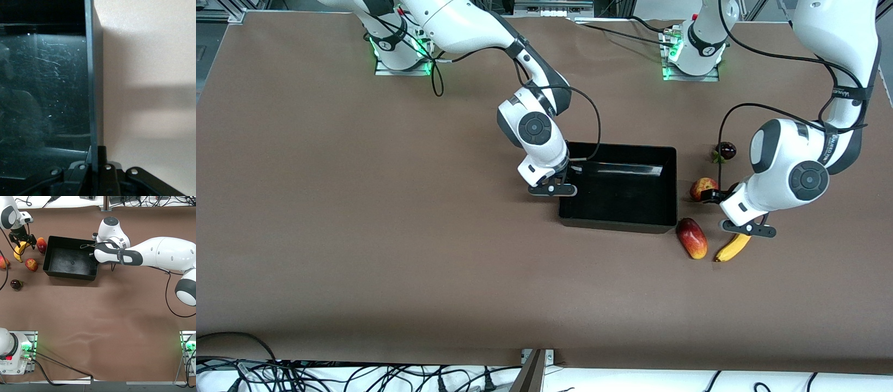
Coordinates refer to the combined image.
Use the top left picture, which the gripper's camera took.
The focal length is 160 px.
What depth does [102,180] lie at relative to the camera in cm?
9.9

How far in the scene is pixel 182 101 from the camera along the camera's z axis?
186mm

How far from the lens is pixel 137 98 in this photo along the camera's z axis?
20.0cm

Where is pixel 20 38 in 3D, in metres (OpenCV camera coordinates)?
(-0.098, -0.076, 0.208)

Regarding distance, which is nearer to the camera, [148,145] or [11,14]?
[11,14]

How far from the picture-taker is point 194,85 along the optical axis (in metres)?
0.178

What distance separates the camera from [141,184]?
9.6 centimetres

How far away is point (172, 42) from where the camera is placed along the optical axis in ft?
0.578

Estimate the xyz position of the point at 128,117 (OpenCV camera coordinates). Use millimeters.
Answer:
(40, 26, 208)

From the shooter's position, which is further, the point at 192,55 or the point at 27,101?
the point at 27,101

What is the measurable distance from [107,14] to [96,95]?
4.98 inches

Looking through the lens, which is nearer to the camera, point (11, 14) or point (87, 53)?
point (87, 53)

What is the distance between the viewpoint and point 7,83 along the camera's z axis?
226 millimetres

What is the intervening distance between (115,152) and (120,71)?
0.114m

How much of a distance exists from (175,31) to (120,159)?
0.181 m

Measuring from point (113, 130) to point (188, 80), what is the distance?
4.50 inches

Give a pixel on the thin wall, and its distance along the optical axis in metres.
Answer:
[93, 82], 0.101 metres

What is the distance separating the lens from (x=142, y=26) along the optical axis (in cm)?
18.1
